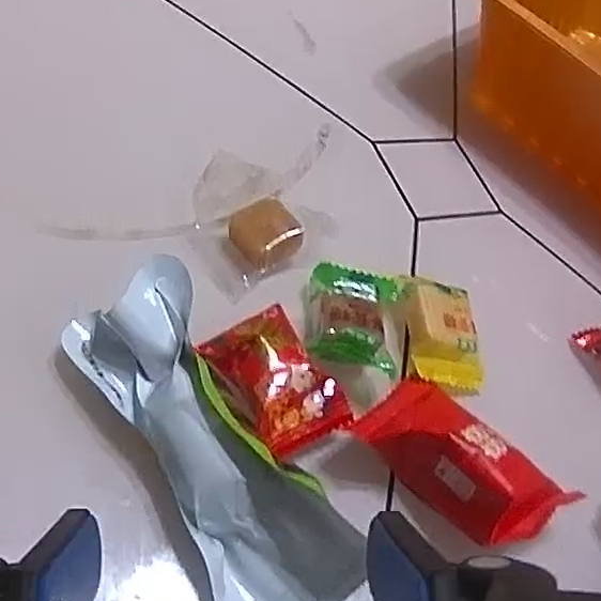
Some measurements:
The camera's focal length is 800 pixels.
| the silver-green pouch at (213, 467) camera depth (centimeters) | 20.9 |
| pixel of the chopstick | Not in frame. |
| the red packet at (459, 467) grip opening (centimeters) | 3.1 |
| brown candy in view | True. |
